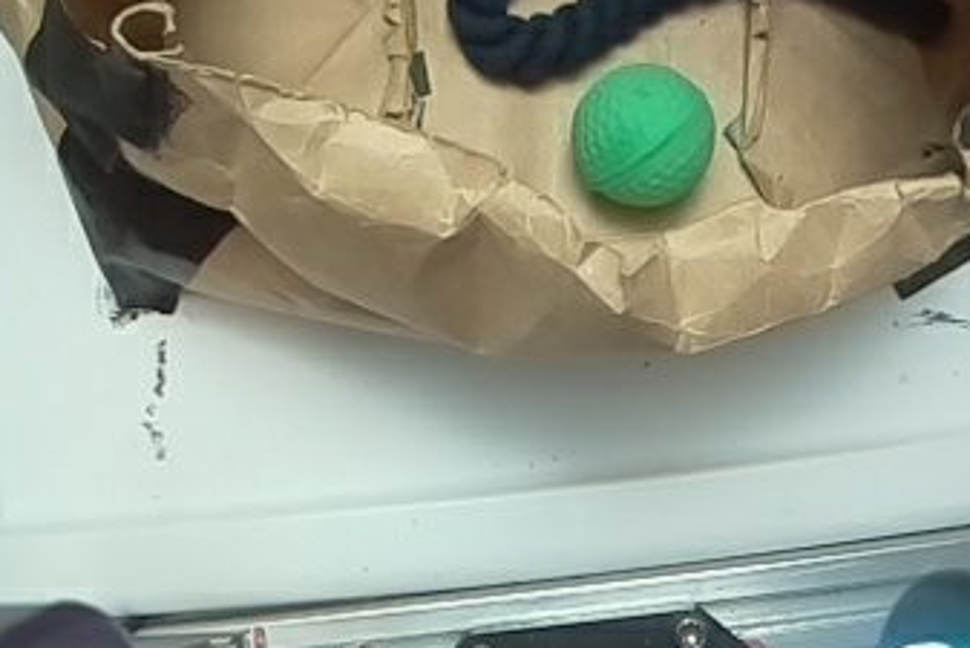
A gripper closing on the green ball needs an opening of about 40 mm.
